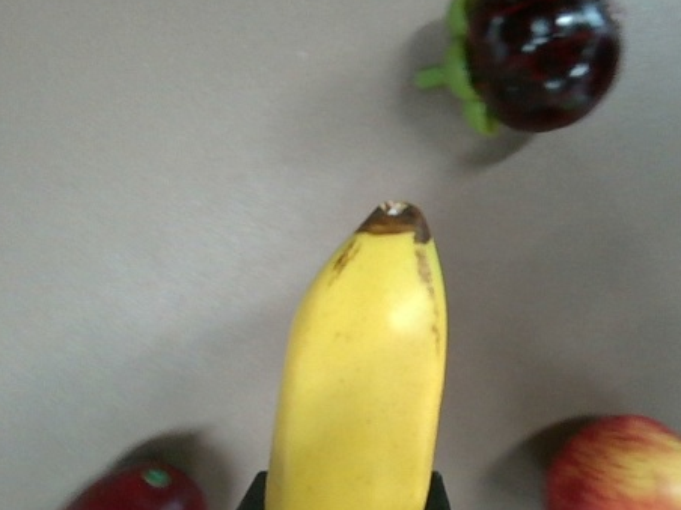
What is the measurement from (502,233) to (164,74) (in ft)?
0.52

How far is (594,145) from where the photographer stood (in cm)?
25.1

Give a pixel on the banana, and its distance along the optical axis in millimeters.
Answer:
(356, 387), 122 millimeters

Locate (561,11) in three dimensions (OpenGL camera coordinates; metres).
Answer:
(0.073, 0.081, -0.194)

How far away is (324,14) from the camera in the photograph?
24.9 centimetres

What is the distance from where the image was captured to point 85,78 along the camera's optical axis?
10.07 inches

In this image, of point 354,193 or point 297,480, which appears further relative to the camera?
point 354,193

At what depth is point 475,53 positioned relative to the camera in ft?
0.68

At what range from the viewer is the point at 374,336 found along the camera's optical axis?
123mm

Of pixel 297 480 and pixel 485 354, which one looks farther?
pixel 485 354

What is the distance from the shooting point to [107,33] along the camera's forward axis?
25.3 centimetres

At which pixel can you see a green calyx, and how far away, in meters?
(458,68), 0.215 meters

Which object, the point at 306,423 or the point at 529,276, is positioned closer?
the point at 306,423

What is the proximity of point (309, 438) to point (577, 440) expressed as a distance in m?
0.16

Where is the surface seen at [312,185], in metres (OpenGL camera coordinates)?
(-0.012, 0.029, -0.257)

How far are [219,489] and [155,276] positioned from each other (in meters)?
0.11

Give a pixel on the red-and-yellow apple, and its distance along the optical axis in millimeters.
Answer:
(645, 507), 204 millimeters

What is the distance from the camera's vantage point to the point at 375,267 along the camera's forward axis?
129 mm

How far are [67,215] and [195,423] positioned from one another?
0.11 metres

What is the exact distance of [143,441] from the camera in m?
0.27
